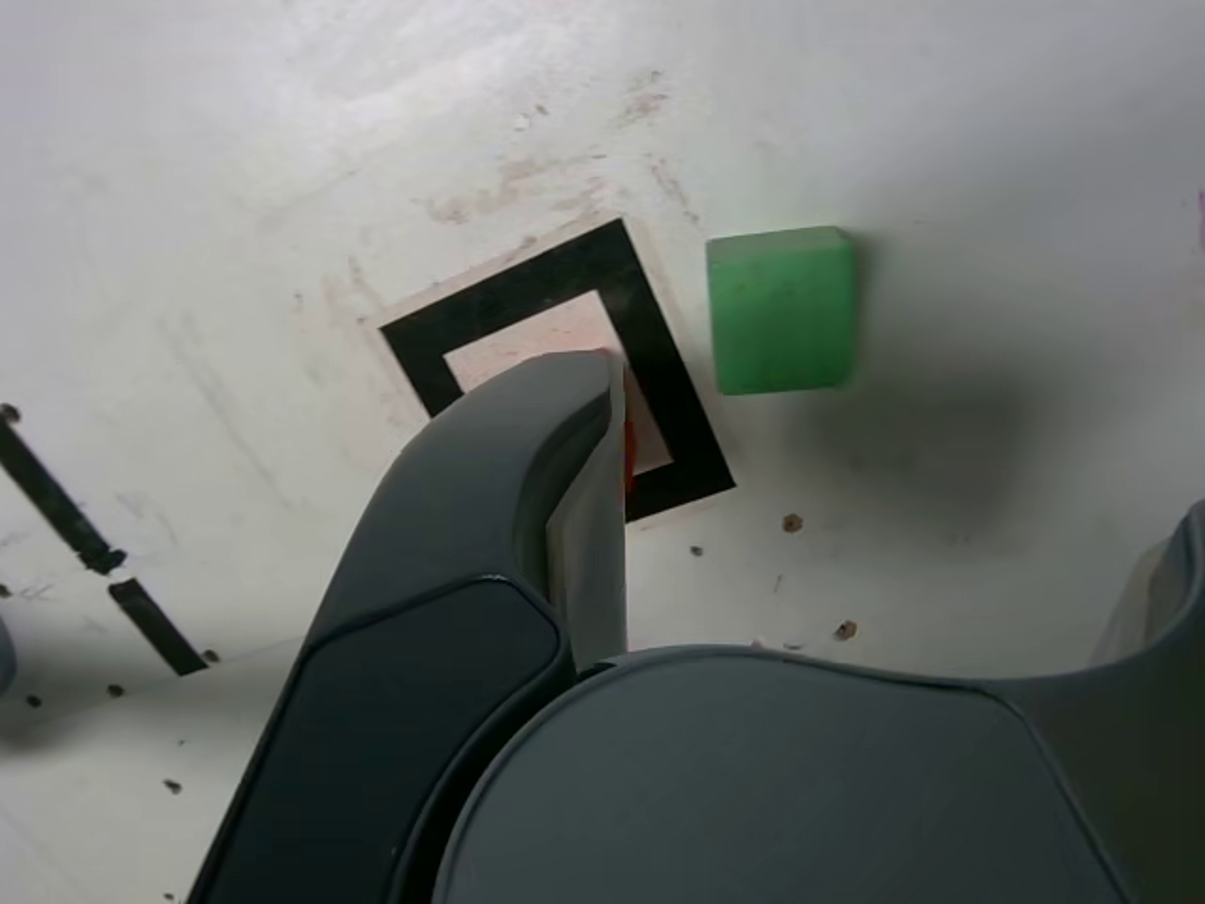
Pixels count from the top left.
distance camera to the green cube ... 21.5cm
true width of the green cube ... 4.1cm
